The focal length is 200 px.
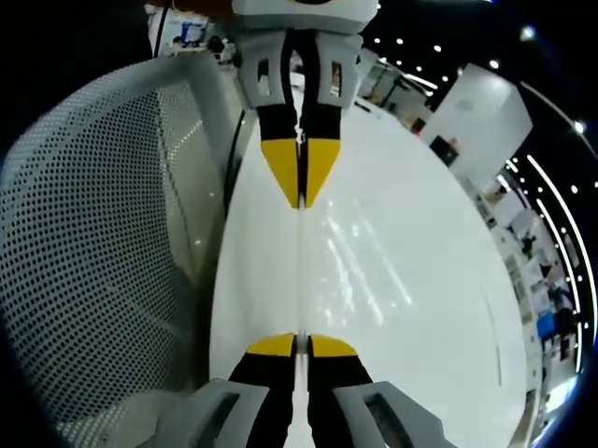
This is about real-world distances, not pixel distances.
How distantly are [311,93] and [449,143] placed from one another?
291.5 cm

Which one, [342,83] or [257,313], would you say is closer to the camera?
[342,83]

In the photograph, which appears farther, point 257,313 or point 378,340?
point 378,340

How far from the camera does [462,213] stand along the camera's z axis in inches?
25.53

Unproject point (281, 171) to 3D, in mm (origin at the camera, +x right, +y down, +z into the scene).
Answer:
(-11, -40, 116)

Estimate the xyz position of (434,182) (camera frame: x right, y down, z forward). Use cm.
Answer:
(59.2, -23.9, 69.8)

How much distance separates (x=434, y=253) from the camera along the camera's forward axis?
332mm

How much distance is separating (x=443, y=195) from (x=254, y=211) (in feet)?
2.510

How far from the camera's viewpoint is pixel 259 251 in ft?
0.652

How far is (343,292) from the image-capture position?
20.5 centimetres

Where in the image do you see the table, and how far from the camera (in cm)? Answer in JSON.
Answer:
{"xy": [402, 280], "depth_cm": 25.0}

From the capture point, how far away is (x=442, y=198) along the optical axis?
603 millimetres

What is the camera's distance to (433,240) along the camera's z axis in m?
0.363

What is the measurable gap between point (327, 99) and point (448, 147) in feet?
9.267

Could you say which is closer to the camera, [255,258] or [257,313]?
[257,313]

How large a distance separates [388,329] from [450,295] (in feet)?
0.645

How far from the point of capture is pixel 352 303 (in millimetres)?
200

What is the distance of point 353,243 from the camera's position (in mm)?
258
